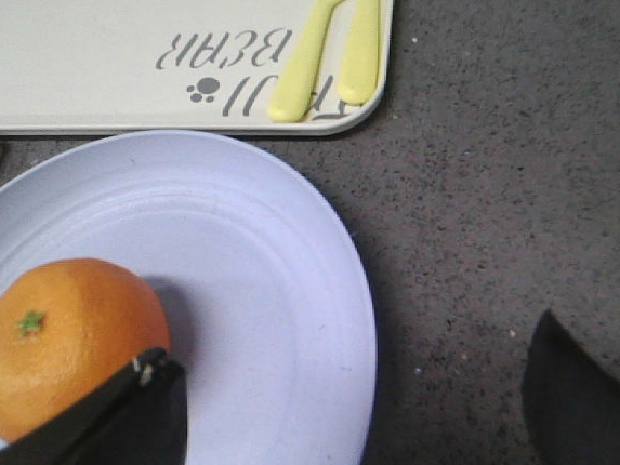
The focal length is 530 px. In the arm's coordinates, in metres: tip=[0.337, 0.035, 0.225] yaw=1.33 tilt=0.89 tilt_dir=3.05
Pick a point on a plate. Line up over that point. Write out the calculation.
Plate: at (248, 258)
Where the gripper would land: (403, 453)
Gap right in the picture ≈ -0.065 m
Gap up in the picture ≈ 0.086 m
Picture right, in the arm's axes = (cos(yaw), sin(yaw)) = (cos(1.33), sin(1.33)) = (0.238, 0.971)
Picture up, in the arm's axes = (-sin(yaw), cos(yaw)) = (-0.971, 0.238)
Move = gap right · picture right + gap up · picture up = -0.065 · (0.238, 0.971) + 0.086 · (-0.971, 0.238) = (-0.099, -0.043) m
Target = tip + move = (0.337, 0.035) + (-0.099, -0.043) = (0.238, -0.008) m
Length of the move = √((-0.099)² + (-0.043)²) = 0.108 m
Lined up before the move (within 0.02 m)? 0.108 ≥ 0.02, so no
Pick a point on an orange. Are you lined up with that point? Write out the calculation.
Orange: at (75, 318)
Where the gripper would land: (403, 453)
Gap right in the picture ≈ -0.106 m
Gap up in the picture ≈ 0.040 m
Picture right, in the arm's axes = (cos(yaw), sin(yaw)) = (cos(1.33), sin(1.33)) = (0.238, 0.971)
Picture up, in the arm's axes = (-sin(yaw), cos(yaw)) = (-0.971, 0.238)
Move = gap right · picture right + gap up · picture up = -0.106 · (0.238, 0.971) + 0.040 · (-0.971, 0.238) = (-0.064, -0.093) m
Target = tip + move = (0.337, 0.035) + (-0.064, -0.093) = (0.273, -0.058) m
Length of the move = √((-0.064)² + (-0.093)²) = 0.113 m
Lined up (within 0.02 m)? 0.113 ≥ 0.02, so no
